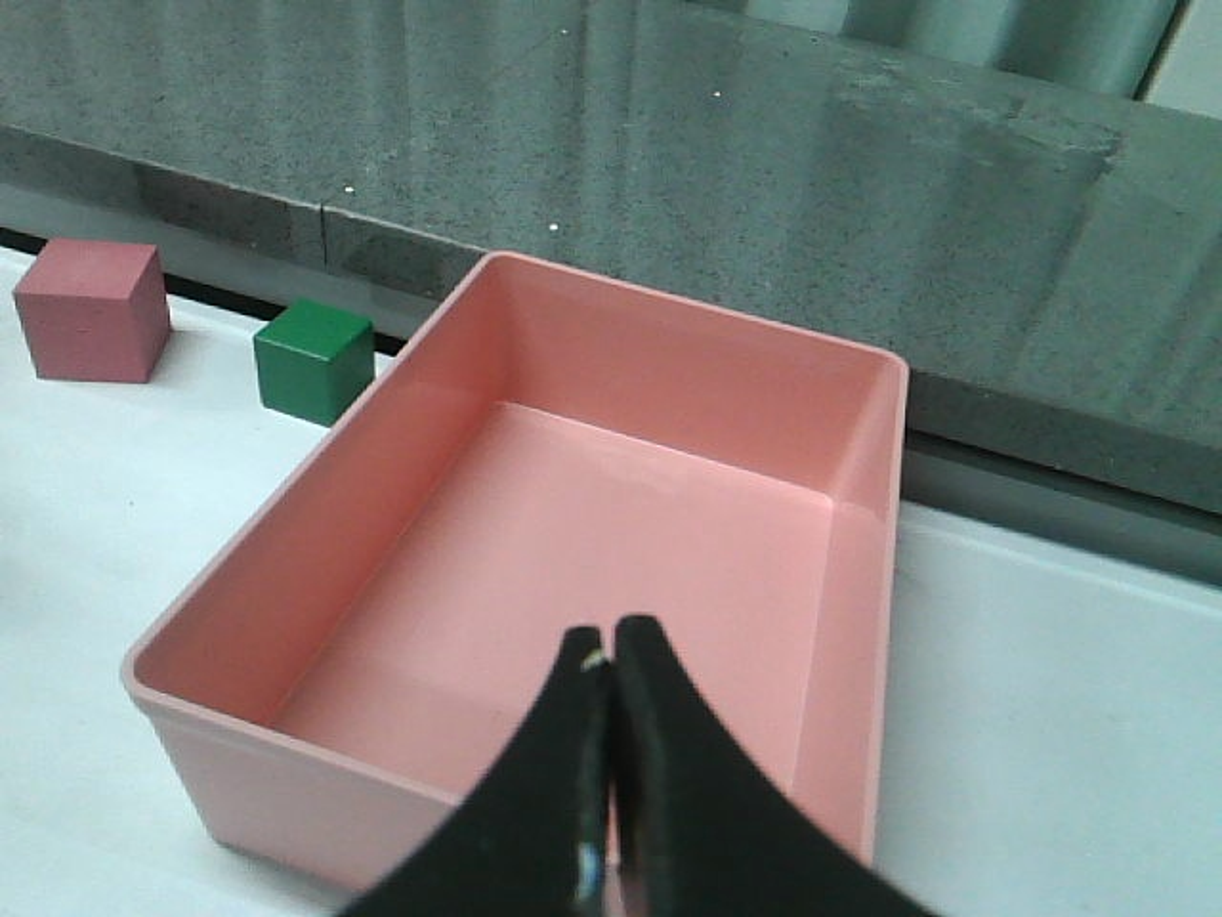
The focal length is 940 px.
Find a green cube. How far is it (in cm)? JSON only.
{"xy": [316, 352], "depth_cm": 52.5}
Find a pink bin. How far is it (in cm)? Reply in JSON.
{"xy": [587, 447], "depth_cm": 56.0}
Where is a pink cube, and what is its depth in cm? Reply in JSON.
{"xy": [90, 297], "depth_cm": 52.0}
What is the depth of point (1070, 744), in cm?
44.8
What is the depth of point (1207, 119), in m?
0.968
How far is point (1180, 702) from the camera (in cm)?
47.7
